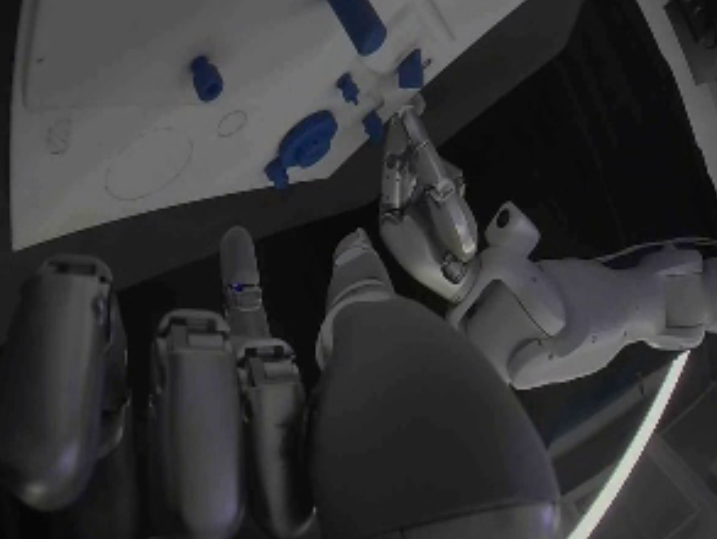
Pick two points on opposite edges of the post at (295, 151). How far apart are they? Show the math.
Physical size ≈ 7.4 cm
Edges: (268, 172), (334, 122)
Size in the image = √((334 - 268)² + (172 - 122)²) = 83 px
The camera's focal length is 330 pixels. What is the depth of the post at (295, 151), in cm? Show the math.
Depth = focal length · physical size / size in the image = 330 · 7.4 / 83 = 29.4 cm
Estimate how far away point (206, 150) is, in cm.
22.4
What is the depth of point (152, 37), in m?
0.105
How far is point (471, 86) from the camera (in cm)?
44.6
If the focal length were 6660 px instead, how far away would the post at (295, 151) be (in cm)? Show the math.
Depth = focal length · physical size / size in the image = 6660 · 7.4 / 83 = 593.8 cm
